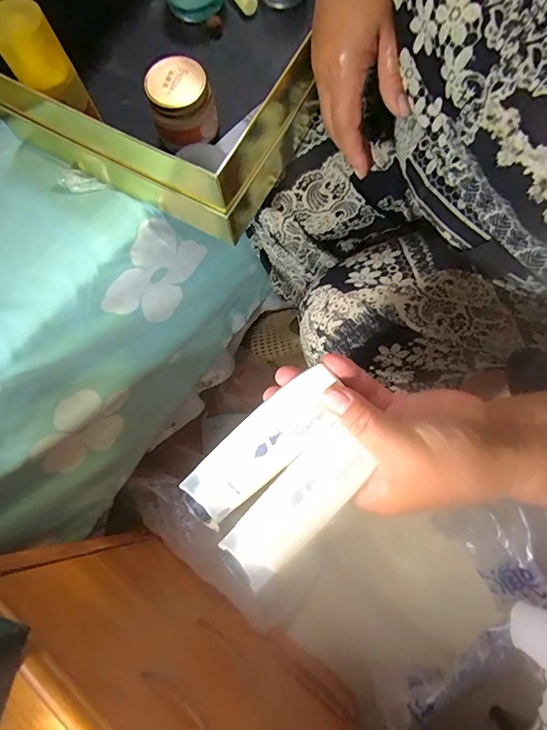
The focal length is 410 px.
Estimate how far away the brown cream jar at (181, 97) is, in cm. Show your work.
Edge pixels: (168, 56), (194, 144)
Physical size ≈ 8.4 cm
Apparent size = √((194 - 168)² + (144 - 56)²) = 92 px
Distance = focal length · physical size / apparent size = 410 · 8.4 / 92 = 37.4 cm
